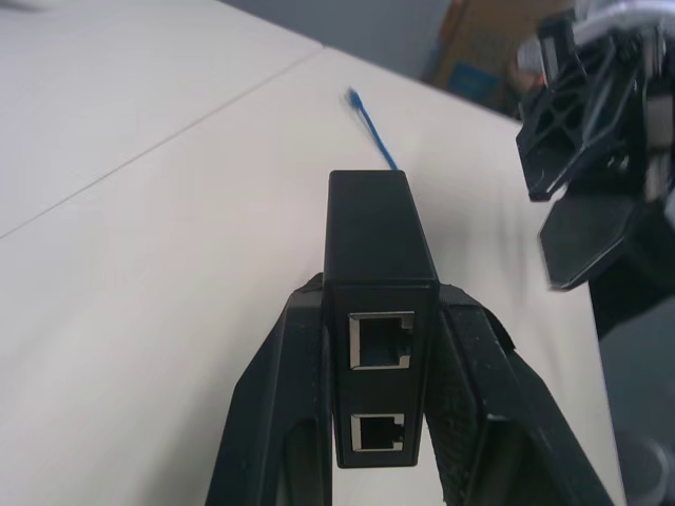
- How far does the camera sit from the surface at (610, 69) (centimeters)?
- Roughly 12 cm.
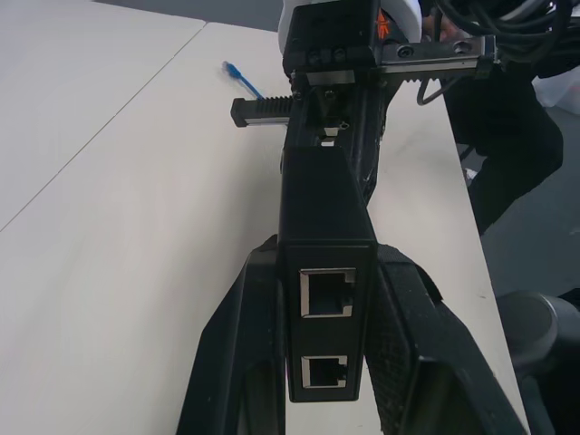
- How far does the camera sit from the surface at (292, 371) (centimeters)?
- Roughly 9 cm.
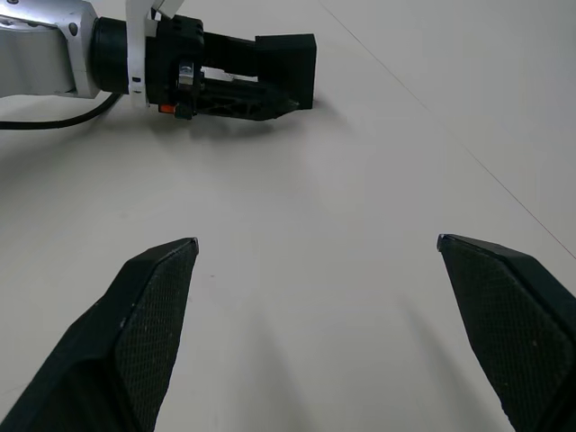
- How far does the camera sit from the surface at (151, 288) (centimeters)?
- Roughly 7 cm.
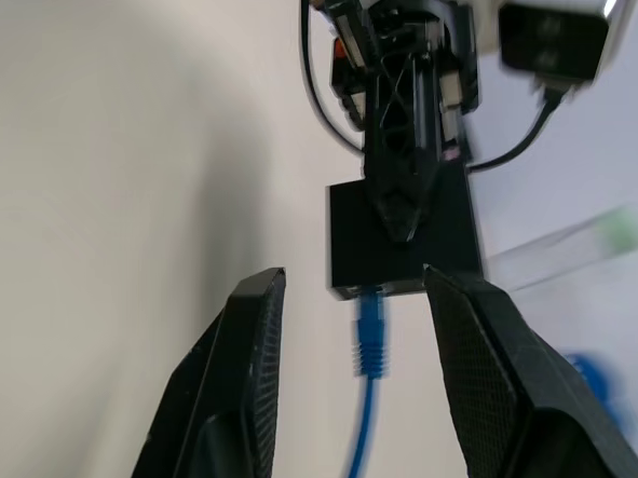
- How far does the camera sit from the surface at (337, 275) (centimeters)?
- Roughly 16 cm.
